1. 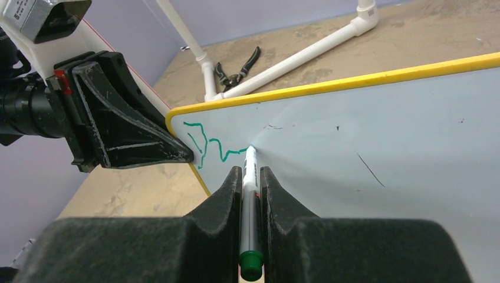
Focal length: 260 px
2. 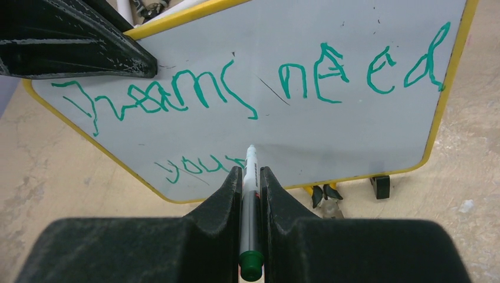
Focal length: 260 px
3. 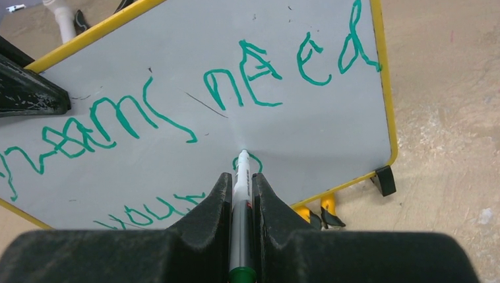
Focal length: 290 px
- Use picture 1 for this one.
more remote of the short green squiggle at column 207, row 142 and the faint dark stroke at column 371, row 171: short green squiggle
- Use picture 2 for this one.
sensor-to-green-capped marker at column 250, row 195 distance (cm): 12
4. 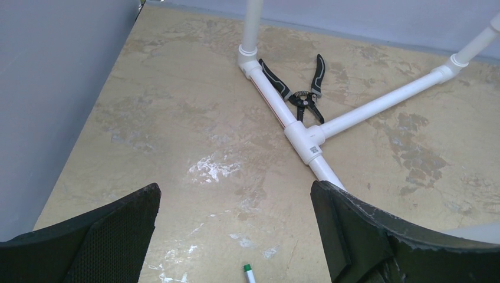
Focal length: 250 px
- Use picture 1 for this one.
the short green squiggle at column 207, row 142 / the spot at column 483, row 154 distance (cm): 20
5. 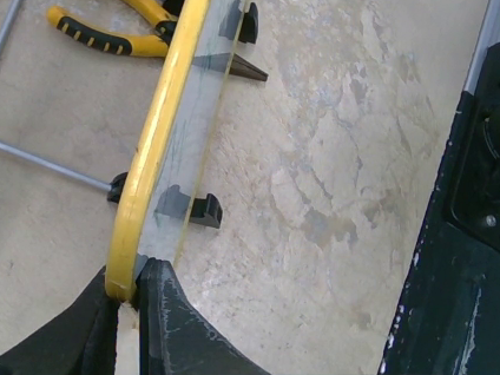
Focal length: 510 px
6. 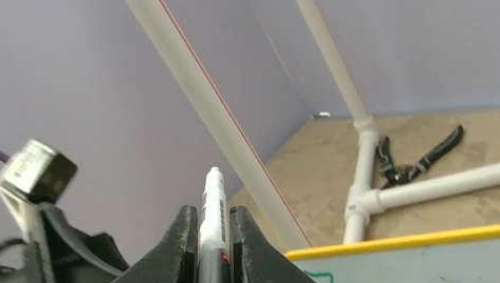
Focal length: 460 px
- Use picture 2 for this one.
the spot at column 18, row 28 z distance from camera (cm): 14
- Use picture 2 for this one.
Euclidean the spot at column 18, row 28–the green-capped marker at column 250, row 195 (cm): 15
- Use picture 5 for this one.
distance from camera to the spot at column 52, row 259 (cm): 29
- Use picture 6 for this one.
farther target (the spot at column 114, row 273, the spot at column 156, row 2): spot at column 156, row 2
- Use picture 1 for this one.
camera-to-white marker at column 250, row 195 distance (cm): 12
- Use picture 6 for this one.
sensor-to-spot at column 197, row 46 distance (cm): 92
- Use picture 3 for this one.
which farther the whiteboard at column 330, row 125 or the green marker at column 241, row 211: whiteboard
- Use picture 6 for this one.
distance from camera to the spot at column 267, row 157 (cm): 102
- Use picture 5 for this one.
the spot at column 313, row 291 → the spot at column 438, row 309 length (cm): 11
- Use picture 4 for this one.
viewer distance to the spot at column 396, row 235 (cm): 7
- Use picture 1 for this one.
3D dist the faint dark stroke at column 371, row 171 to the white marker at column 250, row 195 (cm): 11
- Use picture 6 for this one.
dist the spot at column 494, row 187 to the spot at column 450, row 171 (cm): 8
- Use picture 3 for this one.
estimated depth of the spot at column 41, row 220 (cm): 23
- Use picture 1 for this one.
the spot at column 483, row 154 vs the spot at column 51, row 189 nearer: spot at column 483, row 154
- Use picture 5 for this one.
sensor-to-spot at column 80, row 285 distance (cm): 29
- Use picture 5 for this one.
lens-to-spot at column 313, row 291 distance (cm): 37
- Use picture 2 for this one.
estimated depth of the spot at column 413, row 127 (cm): 19
